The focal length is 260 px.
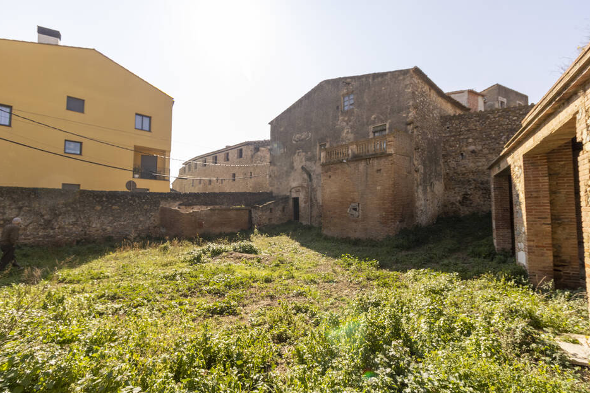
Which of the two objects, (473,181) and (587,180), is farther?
(473,181)

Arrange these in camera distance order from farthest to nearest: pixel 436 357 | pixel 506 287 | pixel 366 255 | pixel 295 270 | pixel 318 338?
pixel 366 255, pixel 295 270, pixel 506 287, pixel 318 338, pixel 436 357

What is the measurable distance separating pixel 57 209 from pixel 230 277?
33.9 feet

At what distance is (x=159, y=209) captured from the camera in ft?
48.9

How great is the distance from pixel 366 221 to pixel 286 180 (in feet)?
33.2

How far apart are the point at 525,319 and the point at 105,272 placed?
9.70 m

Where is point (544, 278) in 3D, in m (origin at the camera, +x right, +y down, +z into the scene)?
(5.36, 1.76, 5.58)

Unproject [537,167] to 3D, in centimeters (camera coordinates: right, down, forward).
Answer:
(549, -66, 588)

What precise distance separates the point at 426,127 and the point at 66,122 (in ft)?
74.3

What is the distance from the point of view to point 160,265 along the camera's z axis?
8.64 m

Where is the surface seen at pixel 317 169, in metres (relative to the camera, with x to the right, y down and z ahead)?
(1.62, -1.95, 18.76)

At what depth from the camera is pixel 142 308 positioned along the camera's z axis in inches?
196

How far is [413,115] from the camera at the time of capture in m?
14.1

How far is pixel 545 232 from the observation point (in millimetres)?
5791

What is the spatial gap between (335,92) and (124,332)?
1778cm

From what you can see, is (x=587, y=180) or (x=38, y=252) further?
(x=38, y=252)

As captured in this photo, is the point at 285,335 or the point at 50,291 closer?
the point at 285,335

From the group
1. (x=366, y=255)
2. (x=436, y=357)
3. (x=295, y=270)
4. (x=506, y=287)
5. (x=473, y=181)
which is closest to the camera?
(x=436, y=357)

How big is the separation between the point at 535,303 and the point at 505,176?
5.47m

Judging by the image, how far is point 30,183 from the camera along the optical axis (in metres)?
16.3

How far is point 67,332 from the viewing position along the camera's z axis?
3.46 meters

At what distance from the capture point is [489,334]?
11.0ft

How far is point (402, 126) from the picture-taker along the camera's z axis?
14423 mm
